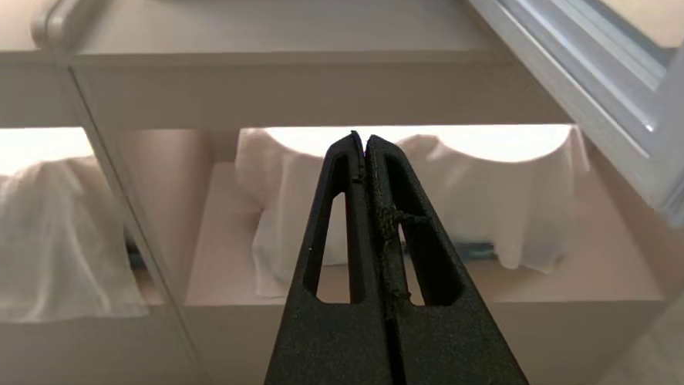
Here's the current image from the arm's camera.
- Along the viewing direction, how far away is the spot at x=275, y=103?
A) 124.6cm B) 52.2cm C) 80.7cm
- B
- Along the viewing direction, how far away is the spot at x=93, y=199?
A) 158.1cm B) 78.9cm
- B
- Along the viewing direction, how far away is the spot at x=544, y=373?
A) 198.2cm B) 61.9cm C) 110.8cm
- C
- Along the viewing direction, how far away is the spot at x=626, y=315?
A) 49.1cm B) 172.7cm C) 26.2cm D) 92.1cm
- D
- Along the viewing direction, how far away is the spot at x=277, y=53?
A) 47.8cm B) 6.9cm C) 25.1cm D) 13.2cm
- A
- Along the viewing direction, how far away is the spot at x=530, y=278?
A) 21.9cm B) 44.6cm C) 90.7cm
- C
